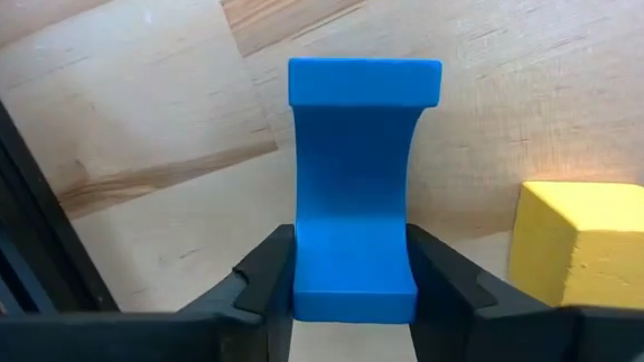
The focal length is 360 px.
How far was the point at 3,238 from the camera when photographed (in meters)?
0.12

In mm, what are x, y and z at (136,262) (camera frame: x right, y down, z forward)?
(-64, 28, 123)

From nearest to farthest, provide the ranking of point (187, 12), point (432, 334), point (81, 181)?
point (432, 334) → point (187, 12) → point (81, 181)

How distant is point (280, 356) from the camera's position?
0.270 ft

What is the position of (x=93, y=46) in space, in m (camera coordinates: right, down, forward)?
(-0.066, -0.039, 0.103)

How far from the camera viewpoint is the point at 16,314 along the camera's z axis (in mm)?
129

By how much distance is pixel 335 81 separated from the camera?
0.08 m

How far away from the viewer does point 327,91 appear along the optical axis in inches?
3.25

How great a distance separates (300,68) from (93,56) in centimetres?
6.7

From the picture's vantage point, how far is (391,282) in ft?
0.29

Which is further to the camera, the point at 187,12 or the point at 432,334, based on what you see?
the point at 187,12

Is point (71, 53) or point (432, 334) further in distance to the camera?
point (71, 53)

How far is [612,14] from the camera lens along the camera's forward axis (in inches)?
3.35

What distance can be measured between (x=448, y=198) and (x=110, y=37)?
4.19 inches

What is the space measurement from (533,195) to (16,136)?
0.15 meters

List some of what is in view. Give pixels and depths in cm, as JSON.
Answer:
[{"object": "blue block", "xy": [354, 188], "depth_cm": 9.6}, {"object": "yellow block", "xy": [587, 244], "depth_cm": 7.7}]

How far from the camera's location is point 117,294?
12.8 centimetres

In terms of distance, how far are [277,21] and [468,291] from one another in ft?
0.26
